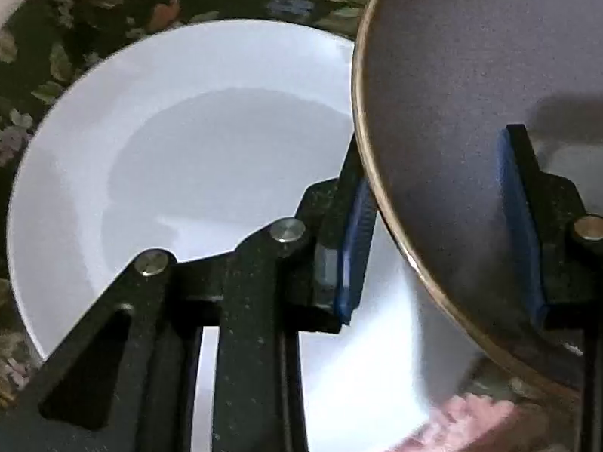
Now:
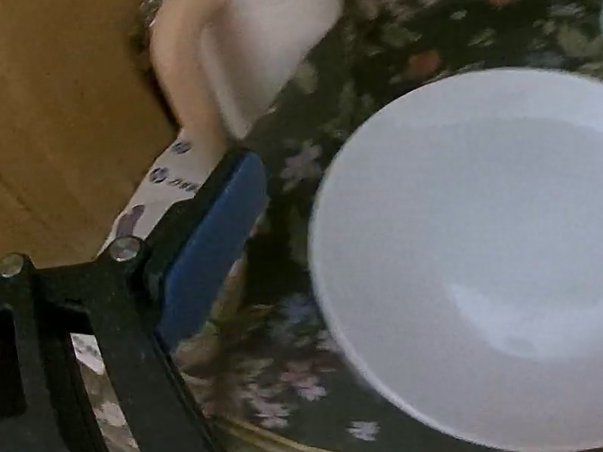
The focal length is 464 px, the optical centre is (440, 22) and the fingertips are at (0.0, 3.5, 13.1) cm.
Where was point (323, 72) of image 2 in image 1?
[24, 39]
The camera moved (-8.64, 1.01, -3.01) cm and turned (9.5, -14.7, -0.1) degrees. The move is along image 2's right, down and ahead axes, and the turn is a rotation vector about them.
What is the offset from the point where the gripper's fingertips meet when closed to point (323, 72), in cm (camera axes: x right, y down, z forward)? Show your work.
In image 1: (24, 39)
Lens distortion: too large to triangulate
Depth ~ 20.7 cm
Right of the camera ~ -5.4 cm
Down from the camera ~ 2.3 cm
Offset = (right, down, depth) - fingertips = (-5.4, 2.3, 20.7) - (0.0, 3.5, 13.1) = (-5.4, -1.2, 7.6) cm
Between the fingers? no
